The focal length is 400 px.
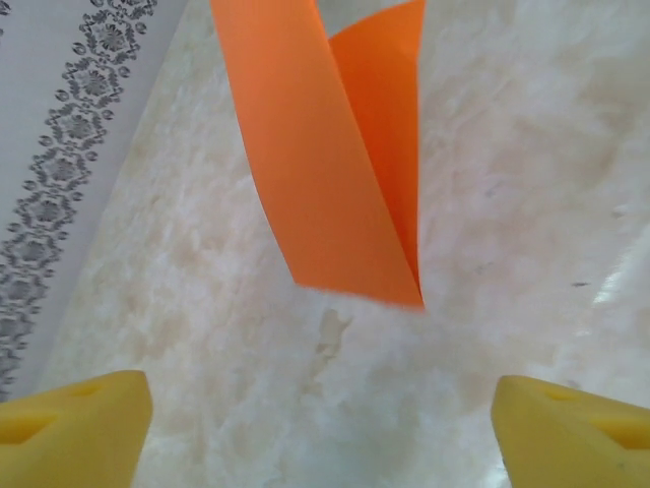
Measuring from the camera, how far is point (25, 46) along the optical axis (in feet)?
1.458

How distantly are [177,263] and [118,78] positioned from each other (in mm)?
267

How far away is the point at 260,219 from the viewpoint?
0.389 metres

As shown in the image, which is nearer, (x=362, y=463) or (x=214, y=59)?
(x=362, y=463)

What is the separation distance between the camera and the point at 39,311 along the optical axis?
571 millimetres

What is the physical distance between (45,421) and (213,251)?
14.05 inches

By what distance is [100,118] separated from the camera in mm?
523

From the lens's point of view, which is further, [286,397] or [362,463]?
[286,397]

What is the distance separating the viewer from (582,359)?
0.739 feet

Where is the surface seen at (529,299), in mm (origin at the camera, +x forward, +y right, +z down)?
(245, 130, 32)

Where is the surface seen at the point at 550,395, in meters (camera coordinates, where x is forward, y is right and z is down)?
(0.079, 0.047, 0.030)

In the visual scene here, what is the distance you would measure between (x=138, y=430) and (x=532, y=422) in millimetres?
85

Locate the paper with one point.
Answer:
[335,153]

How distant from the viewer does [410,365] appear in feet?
0.925

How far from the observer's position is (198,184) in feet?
1.490

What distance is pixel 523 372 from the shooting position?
0.241 meters

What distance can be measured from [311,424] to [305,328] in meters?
0.076

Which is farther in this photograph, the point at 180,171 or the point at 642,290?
the point at 180,171
